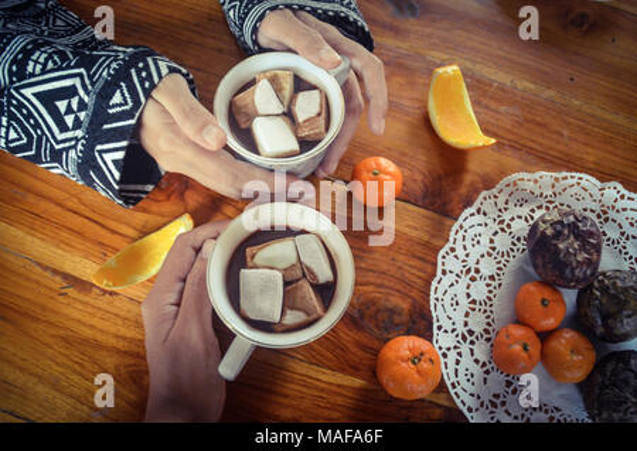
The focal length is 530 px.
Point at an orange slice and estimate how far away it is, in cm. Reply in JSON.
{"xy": [140, 256], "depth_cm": 35.8}
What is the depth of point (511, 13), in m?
0.436
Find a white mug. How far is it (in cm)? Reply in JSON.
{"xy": [221, 269], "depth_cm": 30.1}
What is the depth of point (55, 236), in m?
0.365
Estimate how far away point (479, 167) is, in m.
0.395
